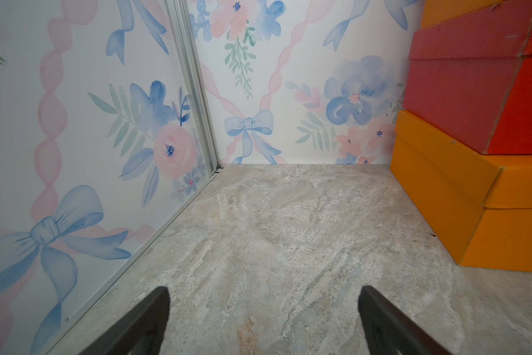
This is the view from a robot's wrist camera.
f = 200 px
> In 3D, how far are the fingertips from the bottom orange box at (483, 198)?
0.231 m.
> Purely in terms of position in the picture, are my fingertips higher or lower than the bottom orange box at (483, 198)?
Lower.
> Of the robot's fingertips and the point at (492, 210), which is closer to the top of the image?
The point at (492, 210).
